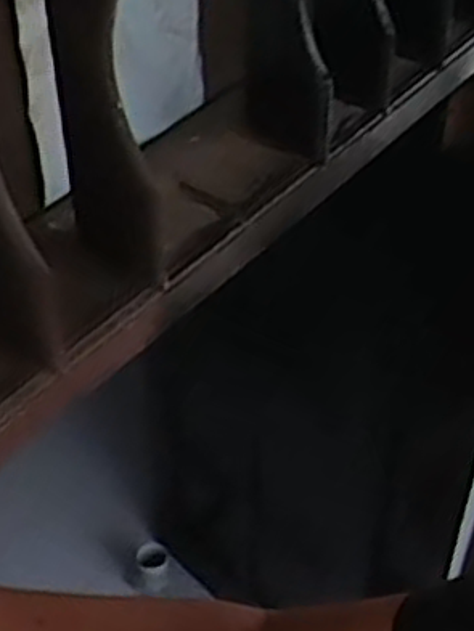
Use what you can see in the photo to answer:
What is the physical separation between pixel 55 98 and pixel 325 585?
4.902 feet

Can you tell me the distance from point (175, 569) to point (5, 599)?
2.337 m

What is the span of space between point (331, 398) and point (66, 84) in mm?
1271

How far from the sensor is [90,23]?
0.604 meters

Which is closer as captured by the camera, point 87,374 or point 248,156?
point 87,374

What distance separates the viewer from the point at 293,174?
786mm

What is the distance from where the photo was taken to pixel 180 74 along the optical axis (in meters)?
0.834

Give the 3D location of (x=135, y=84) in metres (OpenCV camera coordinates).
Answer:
(-0.081, -0.185, 0.821)

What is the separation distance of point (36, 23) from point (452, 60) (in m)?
0.377

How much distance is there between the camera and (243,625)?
15.61 inches

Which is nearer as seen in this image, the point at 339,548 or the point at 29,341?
the point at 29,341

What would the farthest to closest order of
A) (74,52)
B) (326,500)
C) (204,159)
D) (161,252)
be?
(326,500)
(204,159)
(161,252)
(74,52)

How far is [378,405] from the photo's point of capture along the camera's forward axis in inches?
73.63

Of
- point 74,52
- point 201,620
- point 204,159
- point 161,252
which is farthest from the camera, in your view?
point 204,159

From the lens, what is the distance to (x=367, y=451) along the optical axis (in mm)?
1912

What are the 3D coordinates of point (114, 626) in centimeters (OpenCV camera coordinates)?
(-4.7, 12.1, 38.5)

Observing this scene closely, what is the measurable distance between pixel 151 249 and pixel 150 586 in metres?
2.074

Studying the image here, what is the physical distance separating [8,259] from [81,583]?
237.8 centimetres

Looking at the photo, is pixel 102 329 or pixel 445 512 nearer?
pixel 102 329

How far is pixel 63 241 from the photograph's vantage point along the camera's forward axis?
74.9 cm

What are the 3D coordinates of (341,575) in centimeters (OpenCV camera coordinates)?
(20.6, 51.4, 197.7)

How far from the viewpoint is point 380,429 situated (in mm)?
1902

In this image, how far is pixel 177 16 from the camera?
0.803 metres
